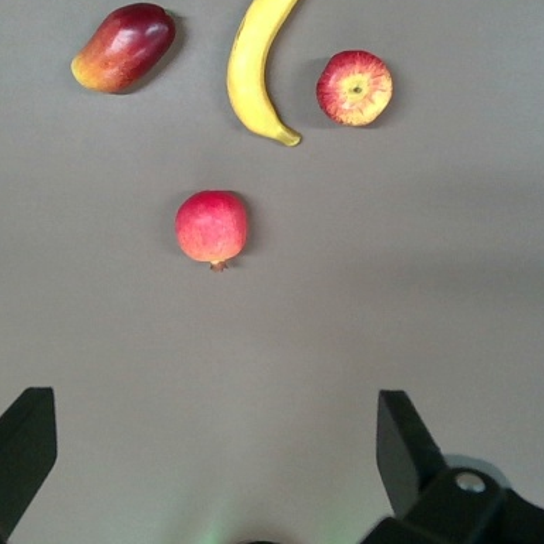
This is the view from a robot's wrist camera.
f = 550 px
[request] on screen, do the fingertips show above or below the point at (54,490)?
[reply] above
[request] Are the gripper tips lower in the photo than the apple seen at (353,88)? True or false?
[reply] true
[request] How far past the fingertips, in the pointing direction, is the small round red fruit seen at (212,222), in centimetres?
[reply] approximately 40.5 cm
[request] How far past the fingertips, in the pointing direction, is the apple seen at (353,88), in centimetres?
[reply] approximately 37.3 cm
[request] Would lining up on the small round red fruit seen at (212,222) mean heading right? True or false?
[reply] false
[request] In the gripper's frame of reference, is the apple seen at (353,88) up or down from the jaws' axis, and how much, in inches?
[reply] 5.8 in up
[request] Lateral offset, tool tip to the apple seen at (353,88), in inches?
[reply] 4.3 in right
